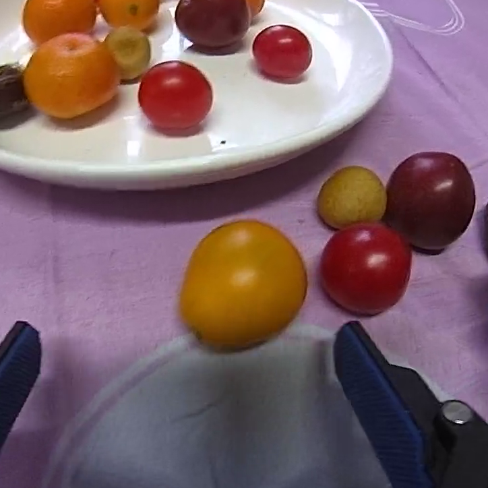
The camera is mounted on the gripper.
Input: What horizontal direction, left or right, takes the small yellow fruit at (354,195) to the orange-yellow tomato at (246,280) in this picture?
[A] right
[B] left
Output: B
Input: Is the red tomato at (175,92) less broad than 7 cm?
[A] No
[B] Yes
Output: B
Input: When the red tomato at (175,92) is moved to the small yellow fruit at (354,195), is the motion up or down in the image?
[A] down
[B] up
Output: A
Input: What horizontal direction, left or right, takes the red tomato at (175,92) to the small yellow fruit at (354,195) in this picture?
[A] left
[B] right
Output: B
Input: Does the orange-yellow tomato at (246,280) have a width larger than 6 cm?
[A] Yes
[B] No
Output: B
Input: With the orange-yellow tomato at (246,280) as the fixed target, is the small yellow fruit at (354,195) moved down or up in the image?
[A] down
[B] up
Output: A
